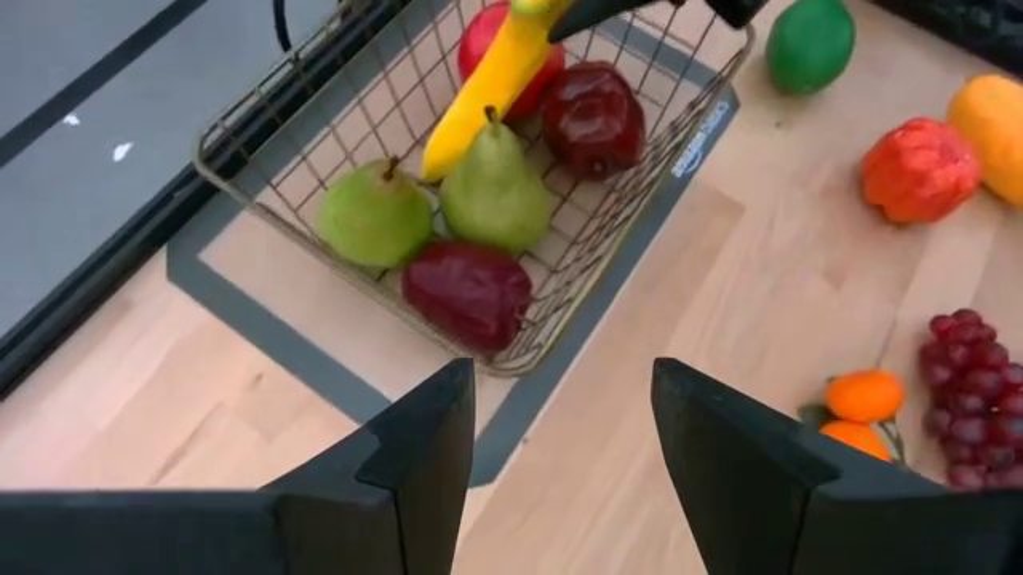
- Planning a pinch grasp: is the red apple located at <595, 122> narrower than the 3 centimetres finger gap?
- no
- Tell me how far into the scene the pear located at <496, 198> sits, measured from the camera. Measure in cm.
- It's roughly 33.9 centimetres from the lens.
